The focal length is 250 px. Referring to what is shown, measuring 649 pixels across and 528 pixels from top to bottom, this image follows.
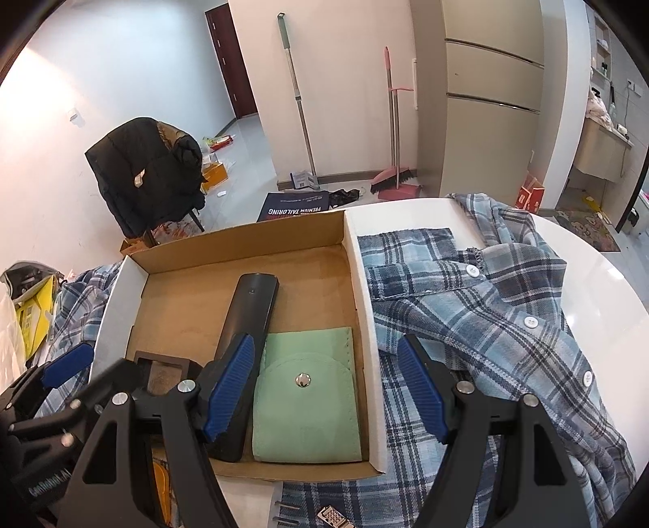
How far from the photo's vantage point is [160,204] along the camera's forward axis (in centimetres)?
111.2

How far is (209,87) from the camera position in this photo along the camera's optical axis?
2566 millimetres

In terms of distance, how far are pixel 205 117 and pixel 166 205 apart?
234.9 cm

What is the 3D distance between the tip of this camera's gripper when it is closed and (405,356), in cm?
4.6

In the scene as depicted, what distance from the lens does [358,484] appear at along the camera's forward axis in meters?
0.11

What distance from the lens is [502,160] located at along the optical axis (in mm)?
910

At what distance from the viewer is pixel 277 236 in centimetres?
21.2

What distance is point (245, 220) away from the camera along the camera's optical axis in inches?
61.33

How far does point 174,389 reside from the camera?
0.225 ft

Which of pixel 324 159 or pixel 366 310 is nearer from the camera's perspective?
pixel 366 310

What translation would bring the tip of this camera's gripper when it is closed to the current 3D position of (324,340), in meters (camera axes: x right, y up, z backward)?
(0.000, -0.013, -0.045)

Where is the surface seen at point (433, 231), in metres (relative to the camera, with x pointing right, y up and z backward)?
(0.108, 0.040, -0.228)

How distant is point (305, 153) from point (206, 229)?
0.84 meters

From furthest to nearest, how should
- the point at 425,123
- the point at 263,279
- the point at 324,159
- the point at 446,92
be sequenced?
the point at 324,159 > the point at 425,123 > the point at 446,92 > the point at 263,279

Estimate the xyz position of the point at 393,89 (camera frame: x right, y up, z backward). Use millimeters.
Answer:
(333, 864, -926)

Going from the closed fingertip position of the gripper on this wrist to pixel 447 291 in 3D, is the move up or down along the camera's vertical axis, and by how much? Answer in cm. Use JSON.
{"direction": "up", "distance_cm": 2.1}

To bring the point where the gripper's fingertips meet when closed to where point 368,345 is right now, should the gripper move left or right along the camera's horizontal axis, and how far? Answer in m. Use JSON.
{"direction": "right", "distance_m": 0.024}

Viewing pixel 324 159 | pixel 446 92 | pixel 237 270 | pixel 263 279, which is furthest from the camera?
pixel 324 159

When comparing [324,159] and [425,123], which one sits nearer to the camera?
[425,123]

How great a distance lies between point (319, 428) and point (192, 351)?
12.4cm

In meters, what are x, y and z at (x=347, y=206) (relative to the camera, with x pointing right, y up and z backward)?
(0.139, 0.378, -1.430)

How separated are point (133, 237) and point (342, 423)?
1.65 m

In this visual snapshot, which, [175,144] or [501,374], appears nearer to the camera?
[501,374]

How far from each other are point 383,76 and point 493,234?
4.374 ft

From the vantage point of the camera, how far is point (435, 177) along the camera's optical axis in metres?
1.14

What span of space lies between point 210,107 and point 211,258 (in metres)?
3.66

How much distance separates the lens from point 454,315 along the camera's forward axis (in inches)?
6.41
